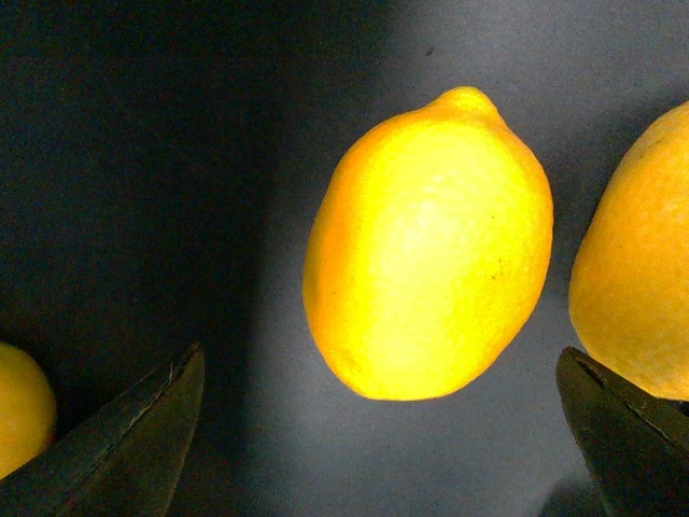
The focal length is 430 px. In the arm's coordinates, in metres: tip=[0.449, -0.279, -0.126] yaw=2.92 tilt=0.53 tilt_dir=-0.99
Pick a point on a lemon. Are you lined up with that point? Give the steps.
Lemon: pixel (431, 248)
Going straight down, the gripper lands at: (380, 358)
Offset right in the image ≈ 0.010 m
Offset up in the image ≈ 0.027 m
Image right, in the arm's axes = (cos(yaw), sin(yaw)) = (cos(2.92), sin(2.92)) = (-0.976, 0.220)
Image up, in the arm's axes = (-sin(yaw), cos(yaw)) = (-0.220, -0.976)
Move = offset right × image right + offset up × image up = 0.010 × (-0.976, 0.220) + 0.027 × (-0.220, -0.976) = (-0.016, -0.024) m
New position = tip + move = (0.449, -0.279) + (-0.016, -0.024) = (0.433, -0.303) m
Length of the move = √((-0.016)² + (-0.024)²) = 0.029 m
Lined up (within 0.02 m)? 0.029 ≥ 0.02, so no
